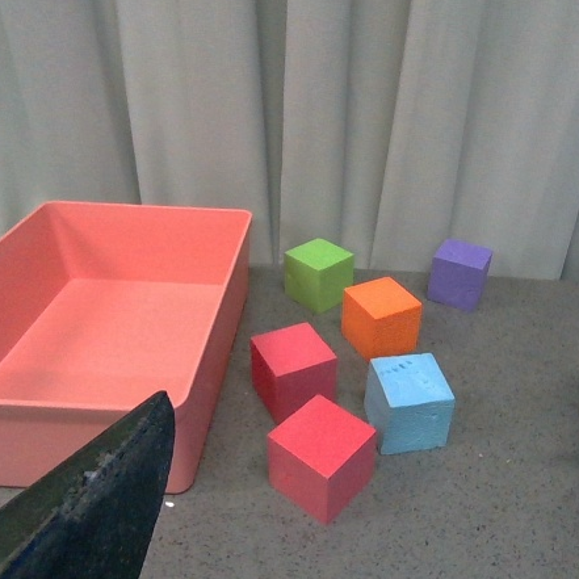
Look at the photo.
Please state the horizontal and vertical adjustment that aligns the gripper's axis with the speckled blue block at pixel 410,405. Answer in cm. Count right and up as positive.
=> (+4.6, -20.5)
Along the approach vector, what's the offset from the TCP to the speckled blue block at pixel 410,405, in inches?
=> 9.8
